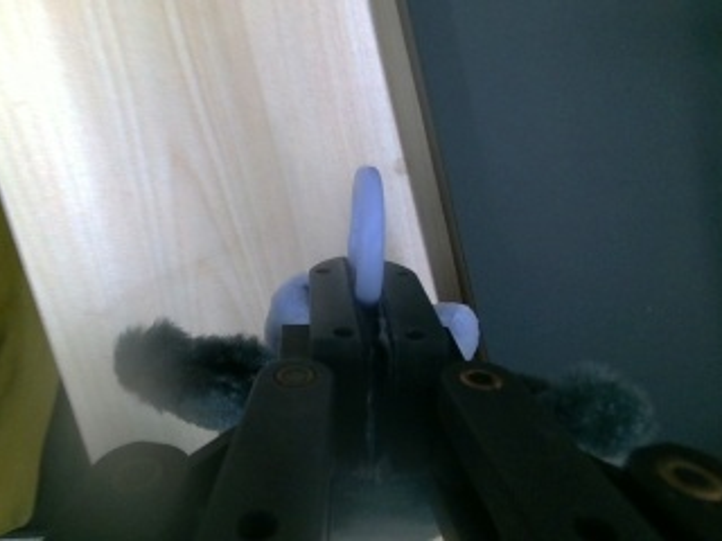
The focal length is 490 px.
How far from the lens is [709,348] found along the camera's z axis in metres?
0.19

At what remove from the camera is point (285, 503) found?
0.158 ft

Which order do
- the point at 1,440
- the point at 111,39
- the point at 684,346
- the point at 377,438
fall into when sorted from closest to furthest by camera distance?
the point at 377,438 → the point at 111,39 → the point at 684,346 → the point at 1,440

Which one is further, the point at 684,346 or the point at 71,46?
the point at 684,346

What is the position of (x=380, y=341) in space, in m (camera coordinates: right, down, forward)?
(0.003, 0.013, 0.090)

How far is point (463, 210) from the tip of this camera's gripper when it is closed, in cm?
8.1

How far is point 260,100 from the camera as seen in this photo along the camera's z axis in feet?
0.56

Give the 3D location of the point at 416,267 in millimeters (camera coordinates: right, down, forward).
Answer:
(20, -1, 185)

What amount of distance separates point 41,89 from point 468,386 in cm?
18.4

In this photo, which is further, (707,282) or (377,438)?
(707,282)

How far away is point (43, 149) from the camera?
173 millimetres

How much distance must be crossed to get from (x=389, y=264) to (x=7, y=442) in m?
0.27

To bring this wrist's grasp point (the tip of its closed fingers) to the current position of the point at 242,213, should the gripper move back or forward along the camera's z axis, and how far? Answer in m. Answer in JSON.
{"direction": "forward", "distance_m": 0.066}

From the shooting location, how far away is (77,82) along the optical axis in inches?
6.63

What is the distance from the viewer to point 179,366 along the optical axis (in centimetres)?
19.0

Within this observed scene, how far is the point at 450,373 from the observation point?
75 mm

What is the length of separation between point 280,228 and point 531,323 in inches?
3.89

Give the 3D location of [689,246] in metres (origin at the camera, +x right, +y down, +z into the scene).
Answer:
(0.114, -0.008, 0.182)

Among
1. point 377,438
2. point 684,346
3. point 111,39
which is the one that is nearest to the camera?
point 377,438

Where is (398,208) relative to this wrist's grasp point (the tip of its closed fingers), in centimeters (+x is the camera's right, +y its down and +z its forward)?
(1.5, -2.9, 6.7)

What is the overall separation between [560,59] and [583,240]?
0.06 m

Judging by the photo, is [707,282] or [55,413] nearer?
[707,282]

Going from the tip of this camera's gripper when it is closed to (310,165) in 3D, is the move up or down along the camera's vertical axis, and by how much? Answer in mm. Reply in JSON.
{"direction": "up", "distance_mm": 44}

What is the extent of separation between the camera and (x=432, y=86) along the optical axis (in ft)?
0.56

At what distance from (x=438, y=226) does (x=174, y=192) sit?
0.321 feet

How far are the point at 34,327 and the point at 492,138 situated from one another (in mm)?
243

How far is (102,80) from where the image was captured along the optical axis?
0.17 m
